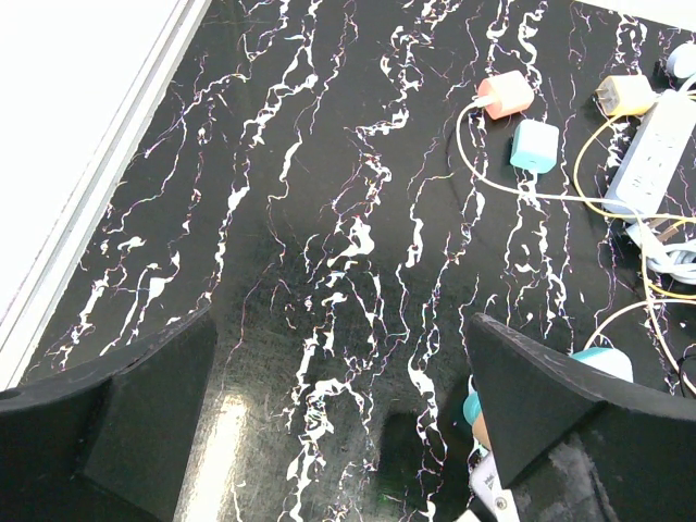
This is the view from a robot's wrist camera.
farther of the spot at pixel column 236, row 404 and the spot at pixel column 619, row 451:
the spot at pixel column 236, row 404
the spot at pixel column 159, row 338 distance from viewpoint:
10.9 cm
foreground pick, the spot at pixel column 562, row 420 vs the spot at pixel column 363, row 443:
the spot at pixel column 562, row 420
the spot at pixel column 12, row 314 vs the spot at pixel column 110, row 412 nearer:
the spot at pixel column 110, row 412
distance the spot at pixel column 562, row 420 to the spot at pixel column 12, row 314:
42.8 cm
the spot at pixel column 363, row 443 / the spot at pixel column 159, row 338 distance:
27.4 cm
